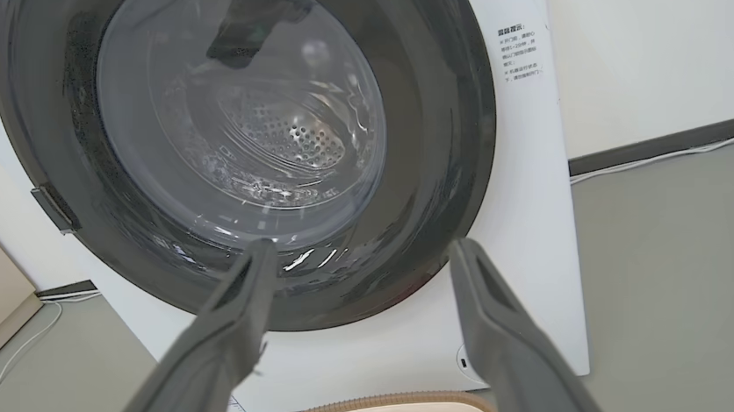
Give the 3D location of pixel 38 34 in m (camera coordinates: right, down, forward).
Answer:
(-0.306, -0.160, 0.383)

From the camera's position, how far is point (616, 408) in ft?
1.787

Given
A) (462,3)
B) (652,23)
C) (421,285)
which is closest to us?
(462,3)

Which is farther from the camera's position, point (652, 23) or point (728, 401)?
point (652, 23)

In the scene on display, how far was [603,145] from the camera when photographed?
2.875ft

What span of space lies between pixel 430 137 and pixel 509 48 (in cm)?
9.8

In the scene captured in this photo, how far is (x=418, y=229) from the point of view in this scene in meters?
0.427

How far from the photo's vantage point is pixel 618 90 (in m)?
0.810

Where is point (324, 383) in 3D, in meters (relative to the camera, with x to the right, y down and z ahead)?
(-0.060, 0.250, 0.631)

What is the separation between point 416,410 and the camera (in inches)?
19.70

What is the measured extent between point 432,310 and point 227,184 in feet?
0.932

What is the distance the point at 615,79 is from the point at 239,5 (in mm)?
713

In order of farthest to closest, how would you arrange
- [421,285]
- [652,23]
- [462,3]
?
1. [652,23]
2. [421,285]
3. [462,3]

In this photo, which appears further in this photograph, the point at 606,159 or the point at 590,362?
the point at 606,159

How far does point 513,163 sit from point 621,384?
0.357m

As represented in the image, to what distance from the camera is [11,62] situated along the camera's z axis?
1.289 ft

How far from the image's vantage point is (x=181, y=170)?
0.499m

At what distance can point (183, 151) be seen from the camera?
19.24 inches

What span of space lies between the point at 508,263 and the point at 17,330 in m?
1.476

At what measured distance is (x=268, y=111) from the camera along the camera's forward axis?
17.89 inches

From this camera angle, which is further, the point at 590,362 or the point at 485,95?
the point at 590,362

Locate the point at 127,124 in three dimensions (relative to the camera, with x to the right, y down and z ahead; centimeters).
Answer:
(-26.0, -8.8, 46.2)

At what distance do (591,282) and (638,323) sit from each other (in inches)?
3.72
